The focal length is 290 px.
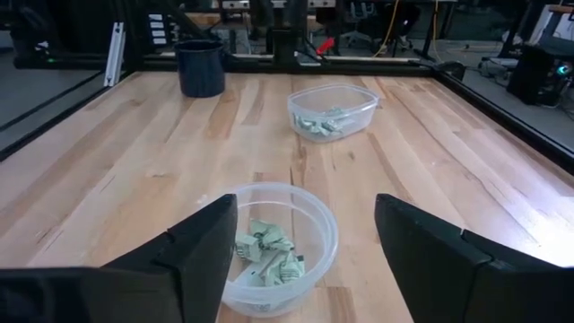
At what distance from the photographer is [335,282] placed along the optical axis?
23.3 cm

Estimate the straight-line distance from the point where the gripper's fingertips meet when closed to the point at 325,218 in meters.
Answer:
0.12

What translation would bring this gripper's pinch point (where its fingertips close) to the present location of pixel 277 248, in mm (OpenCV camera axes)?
(-16, 54, 129)

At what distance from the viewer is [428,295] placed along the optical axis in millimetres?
77

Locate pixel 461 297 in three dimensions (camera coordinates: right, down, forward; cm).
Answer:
(4.0, 3.1, 6.5)

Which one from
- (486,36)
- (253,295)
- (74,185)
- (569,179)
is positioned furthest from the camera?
(486,36)

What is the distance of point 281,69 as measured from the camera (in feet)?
2.30

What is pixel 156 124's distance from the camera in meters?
0.46

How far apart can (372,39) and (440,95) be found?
11.467ft

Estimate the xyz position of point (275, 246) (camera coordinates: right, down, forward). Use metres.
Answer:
(-0.007, 0.070, 0.238)

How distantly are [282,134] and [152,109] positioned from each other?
0.794 ft

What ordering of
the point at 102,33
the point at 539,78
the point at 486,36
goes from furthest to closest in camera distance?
the point at 486,36, the point at 539,78, the point at 102,33

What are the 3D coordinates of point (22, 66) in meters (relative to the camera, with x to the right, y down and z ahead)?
(-0.618, -0.220, 0.685)

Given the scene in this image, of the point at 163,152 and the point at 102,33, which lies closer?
the point at 163,152

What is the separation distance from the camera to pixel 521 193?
33.5 cm

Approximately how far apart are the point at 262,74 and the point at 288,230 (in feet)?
1.65

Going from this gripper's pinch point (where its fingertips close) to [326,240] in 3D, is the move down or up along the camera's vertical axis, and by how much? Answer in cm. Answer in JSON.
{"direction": "down", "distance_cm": 3.9}

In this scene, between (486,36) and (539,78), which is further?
(486,36)

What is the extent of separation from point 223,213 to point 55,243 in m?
0.26

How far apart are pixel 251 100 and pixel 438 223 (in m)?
0.50

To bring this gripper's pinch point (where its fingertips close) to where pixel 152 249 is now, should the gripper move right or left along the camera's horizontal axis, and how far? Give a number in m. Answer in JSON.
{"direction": "left", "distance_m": 0.040}

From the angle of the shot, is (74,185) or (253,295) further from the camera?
(74,185)

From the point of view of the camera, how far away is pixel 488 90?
3045 mm

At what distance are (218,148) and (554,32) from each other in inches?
155.08

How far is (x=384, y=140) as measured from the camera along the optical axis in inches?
17.09

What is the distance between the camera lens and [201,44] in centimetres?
57.5

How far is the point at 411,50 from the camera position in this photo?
3761 millimetres
